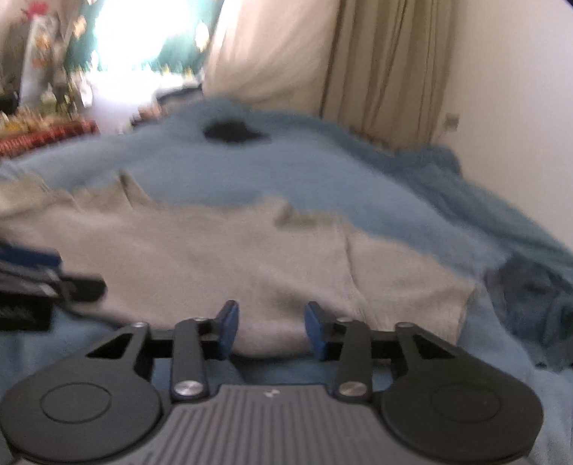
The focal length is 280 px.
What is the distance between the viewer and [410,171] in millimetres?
1342

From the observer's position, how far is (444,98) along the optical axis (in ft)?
5.50

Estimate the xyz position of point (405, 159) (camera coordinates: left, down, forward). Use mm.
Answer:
(-665, -415, 1432)

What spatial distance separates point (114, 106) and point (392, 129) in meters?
2.41

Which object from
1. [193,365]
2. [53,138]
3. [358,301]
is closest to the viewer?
[193,365]

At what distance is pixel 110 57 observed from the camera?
1.80 m

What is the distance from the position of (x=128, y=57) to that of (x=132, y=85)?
0.936 feet

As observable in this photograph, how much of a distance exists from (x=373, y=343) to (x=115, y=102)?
2809 mm

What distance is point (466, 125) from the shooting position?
4.625ft

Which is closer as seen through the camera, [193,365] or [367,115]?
[193,365]

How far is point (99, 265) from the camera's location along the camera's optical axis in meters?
0.21

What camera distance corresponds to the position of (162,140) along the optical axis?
0.77m

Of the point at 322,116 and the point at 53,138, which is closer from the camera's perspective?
the point at 53,138

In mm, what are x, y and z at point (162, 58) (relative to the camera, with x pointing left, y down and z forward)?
(987, -1441, 1792)

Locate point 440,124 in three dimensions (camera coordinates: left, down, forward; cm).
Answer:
(-113.3, -80.2, 171.5)

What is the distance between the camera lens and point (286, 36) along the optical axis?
5.265 feet

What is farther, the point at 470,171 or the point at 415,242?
the point at 470,171

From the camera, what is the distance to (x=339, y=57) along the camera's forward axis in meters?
1.64

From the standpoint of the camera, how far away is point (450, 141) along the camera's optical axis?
157.9 cm

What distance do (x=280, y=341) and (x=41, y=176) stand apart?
0.49 metres

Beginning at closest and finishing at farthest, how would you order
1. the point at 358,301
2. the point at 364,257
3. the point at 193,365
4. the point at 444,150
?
1. the point at 193,365
2. the point at 358,301
3. the point at 364,257
4. the point at 444,150

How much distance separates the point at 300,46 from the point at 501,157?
56.63 inches

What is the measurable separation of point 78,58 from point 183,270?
3.08m
